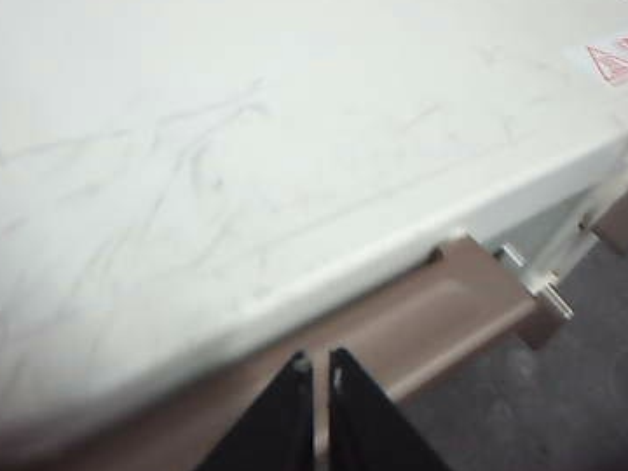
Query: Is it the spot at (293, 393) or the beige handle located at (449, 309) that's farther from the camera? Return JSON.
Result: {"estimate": "beige handle located at (449, 309)"}
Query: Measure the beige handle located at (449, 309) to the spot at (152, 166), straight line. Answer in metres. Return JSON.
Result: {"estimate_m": 0.079}
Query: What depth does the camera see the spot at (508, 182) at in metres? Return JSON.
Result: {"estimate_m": 0.215}
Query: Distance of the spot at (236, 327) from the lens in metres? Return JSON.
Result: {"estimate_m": 0.163}
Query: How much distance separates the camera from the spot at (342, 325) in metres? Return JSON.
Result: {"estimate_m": 0.184}
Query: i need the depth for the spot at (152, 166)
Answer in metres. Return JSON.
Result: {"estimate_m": 0.178}
